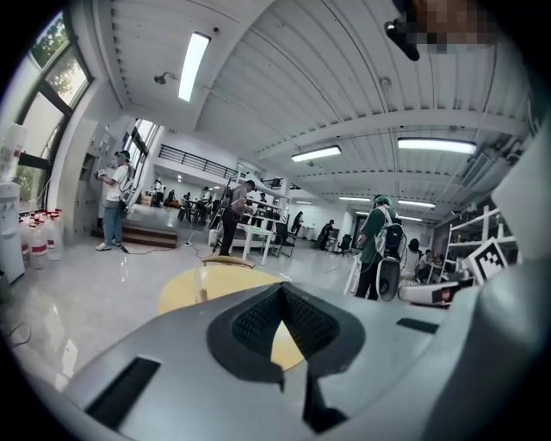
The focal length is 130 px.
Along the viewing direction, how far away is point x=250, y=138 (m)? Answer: 2.95
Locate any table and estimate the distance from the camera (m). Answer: x=185, y=288, 0.39 metres
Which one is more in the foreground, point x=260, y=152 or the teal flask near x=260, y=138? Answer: Not in this picture
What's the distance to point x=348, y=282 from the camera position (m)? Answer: 1.65
